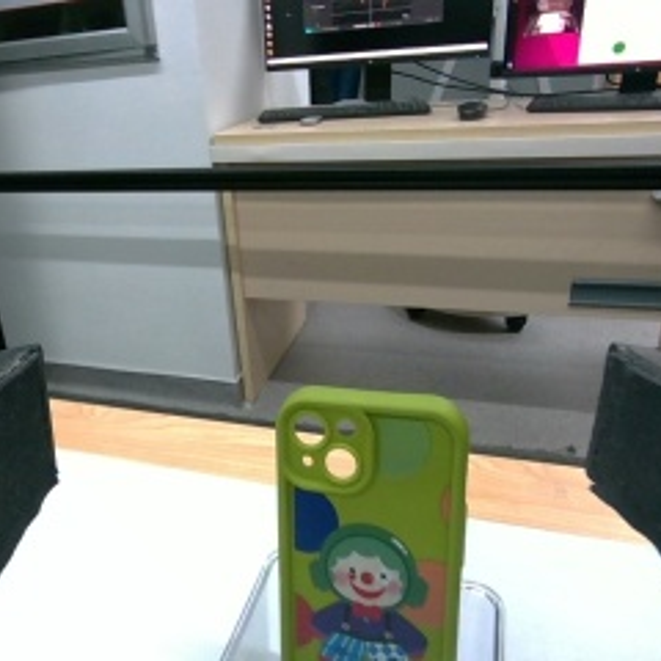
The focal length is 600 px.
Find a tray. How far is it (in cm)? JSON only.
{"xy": [483, 612], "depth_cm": 24.3}
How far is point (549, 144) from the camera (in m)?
1.172
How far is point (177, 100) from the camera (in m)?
1.380
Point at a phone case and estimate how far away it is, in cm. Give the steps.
Location: (370, 538)
Opposite edges: (279, 523), (464, 523)
Apparent size = 464 - 279 = 185 px
Actual size: about 7.5 cm
Distance = focal length * actual size / apparent size = 600 * 7.5 / 185 = 24.3 cm
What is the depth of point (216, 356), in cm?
166.5
